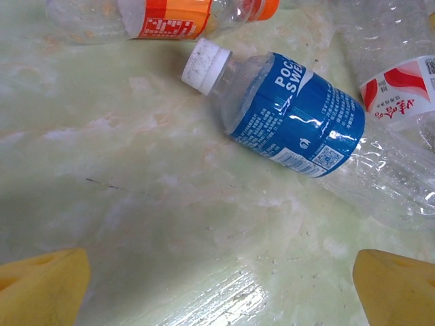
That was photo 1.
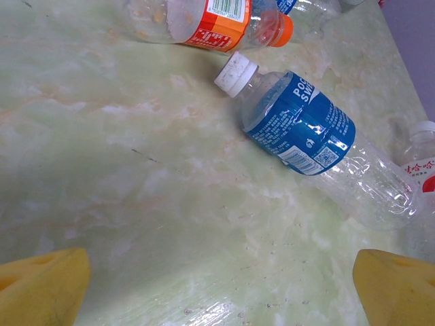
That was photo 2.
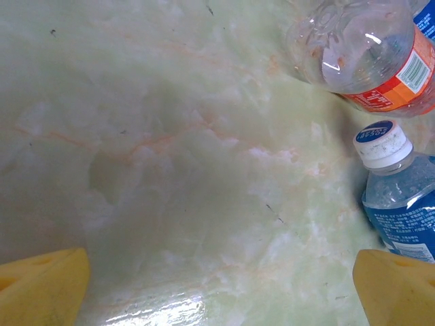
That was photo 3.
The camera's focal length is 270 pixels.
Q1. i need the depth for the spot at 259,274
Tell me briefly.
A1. Its depth is about 14.5 cm.

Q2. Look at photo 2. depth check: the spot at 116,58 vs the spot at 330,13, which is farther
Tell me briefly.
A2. The spot at 330,13, I'd say.

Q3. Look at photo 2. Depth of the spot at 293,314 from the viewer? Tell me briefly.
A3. Somewhere near 20.9 cm.

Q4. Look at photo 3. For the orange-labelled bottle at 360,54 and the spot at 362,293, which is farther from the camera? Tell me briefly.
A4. The orange-labelled bottle at 360,54 is the farther one.

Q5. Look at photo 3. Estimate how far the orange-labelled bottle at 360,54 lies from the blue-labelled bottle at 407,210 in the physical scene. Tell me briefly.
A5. Roughly 10.5 cm in a straight line.

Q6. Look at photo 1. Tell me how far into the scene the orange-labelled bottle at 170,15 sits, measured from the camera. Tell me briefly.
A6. Maybe 15.3 cm.

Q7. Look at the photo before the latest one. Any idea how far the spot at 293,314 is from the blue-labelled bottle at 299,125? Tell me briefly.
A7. Best guess: 14.7 cm.

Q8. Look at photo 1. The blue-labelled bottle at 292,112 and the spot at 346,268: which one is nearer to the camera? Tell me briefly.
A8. That would be the blue-labelled bottle at 292,112.

